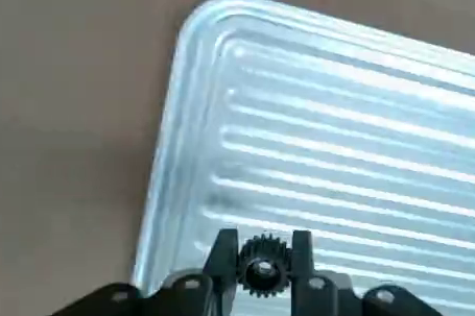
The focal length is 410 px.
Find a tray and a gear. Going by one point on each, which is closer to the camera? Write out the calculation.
Tray: at (447, 174), depth ~ 22.2 cm
Gear: at (263, 260), depth ~ 14.9 cm
Depths: 14.9 < 22.2
Answer: gear
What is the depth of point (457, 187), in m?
0.224
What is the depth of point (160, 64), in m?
0.195
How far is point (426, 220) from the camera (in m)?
0.228
